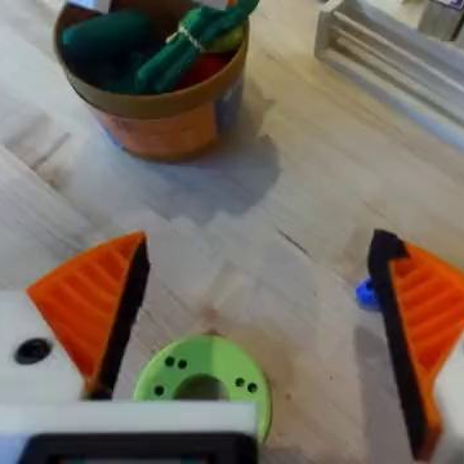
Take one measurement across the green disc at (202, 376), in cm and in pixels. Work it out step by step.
True span: about 8.0 cm
Endpoints: (151, 359), (270, 399)
Apparent span = sqrt((270 - 151)^2 + (399 - 359)^2) = 126 px
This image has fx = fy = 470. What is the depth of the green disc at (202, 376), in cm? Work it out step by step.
Depth = focal length * true span / apparent span = 470 * 8.0 / 126 = 29.8 cm
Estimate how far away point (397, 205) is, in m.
0.383
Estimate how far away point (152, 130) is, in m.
0.342
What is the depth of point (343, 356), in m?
0.332
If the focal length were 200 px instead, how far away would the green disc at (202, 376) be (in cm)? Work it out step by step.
Depth = focal length * true span / apparent span = 200 * 8.0 / 126 = 12.7 cm
